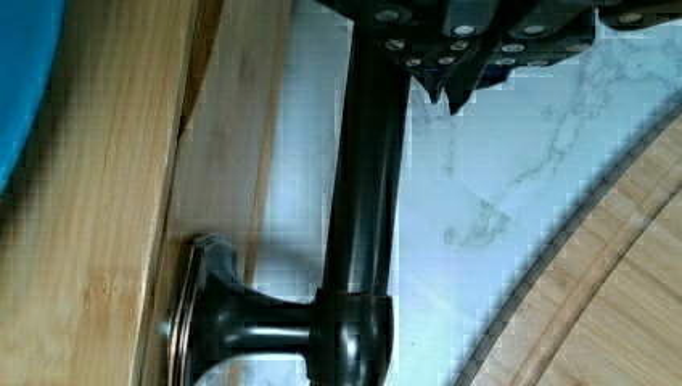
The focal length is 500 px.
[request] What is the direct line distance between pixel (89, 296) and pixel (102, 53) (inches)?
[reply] Looks like 2.2 inches.
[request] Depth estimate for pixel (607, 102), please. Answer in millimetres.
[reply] 248 millimetres.
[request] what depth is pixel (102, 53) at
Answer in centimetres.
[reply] I'd estimate 11.7 centimetres.
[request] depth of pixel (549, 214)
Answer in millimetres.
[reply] I'd say 239 millimetres.
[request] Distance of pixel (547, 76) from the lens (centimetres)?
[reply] Maybe 25.0 centimetres.
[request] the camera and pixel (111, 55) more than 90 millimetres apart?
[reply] Yes
